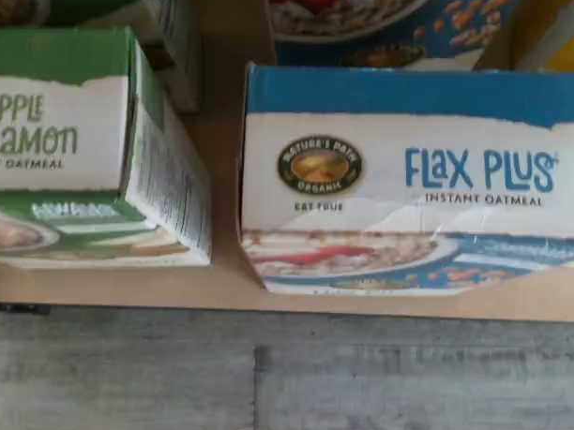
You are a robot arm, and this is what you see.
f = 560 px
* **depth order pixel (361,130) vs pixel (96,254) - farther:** pixel (96,254)
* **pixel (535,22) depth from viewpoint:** 380 mm
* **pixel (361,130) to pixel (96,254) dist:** 175 mm
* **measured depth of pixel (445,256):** 227 mm
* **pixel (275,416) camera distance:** 451 mm
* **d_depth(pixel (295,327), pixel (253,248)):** 259 mm
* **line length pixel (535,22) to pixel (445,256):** 234 mm
